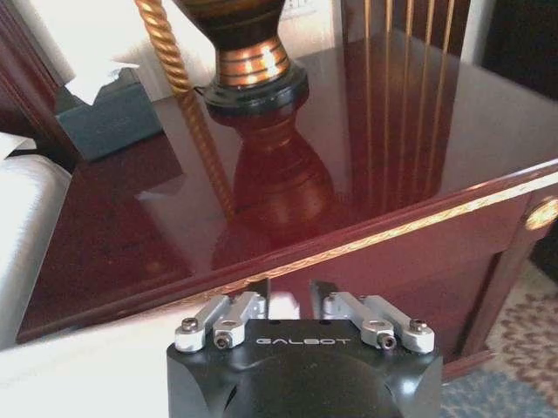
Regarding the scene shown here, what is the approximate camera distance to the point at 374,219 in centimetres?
34.2

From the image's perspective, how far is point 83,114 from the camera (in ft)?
1.625

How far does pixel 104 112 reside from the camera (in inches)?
19.79

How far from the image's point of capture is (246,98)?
0.496m

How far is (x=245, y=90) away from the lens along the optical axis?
1.641 feet

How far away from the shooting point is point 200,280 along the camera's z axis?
0.334 m
